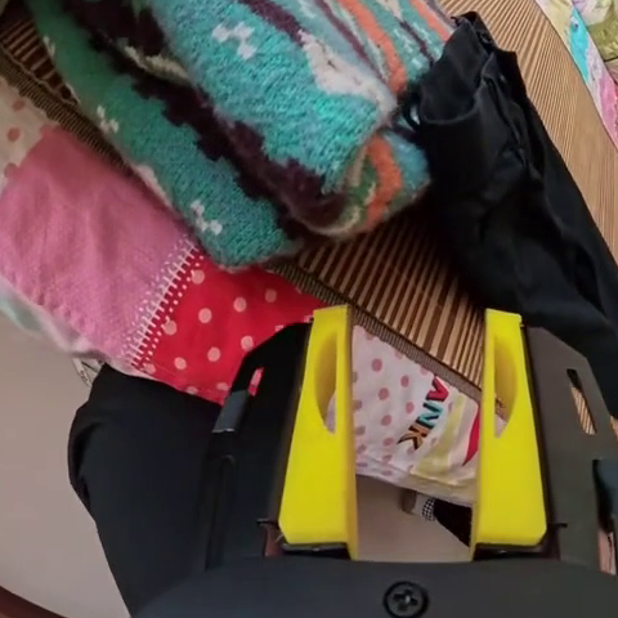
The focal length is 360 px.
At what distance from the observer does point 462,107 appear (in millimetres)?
224

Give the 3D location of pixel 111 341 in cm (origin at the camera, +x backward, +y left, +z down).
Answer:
(-24.5, 14.1, 2.1)

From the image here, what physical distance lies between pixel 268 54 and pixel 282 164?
48 millimetres

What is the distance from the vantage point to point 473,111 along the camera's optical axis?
0.201 meters

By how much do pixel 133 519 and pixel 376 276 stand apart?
0.953 feet

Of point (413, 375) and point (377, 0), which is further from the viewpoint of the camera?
point (413, 375)

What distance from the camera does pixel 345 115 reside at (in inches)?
5.11

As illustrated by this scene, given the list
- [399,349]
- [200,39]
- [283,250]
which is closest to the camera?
[200,39]

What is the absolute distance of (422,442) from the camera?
0.334 m

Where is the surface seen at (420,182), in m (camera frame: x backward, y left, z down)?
(-0.215, -0.067, -0.081)

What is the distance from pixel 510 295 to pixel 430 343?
0.100 metres

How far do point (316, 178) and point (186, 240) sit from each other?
0.147m

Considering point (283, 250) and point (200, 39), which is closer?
point (200, 39)

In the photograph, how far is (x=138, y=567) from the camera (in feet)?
0.814

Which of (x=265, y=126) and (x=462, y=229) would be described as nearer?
(x=265, y=126)

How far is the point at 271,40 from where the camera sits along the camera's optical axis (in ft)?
0.432

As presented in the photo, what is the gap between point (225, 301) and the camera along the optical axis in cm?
25.9

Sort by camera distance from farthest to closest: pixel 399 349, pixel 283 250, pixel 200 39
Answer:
pixel 399 349 > pixel 283 250 > pixel 200 39

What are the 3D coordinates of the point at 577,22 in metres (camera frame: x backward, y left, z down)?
(-0.852, -0.903, -1.128)

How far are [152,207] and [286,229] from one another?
0.106 meters

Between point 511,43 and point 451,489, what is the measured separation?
79.1 centimetres

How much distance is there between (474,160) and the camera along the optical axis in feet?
0.718

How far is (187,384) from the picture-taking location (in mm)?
268
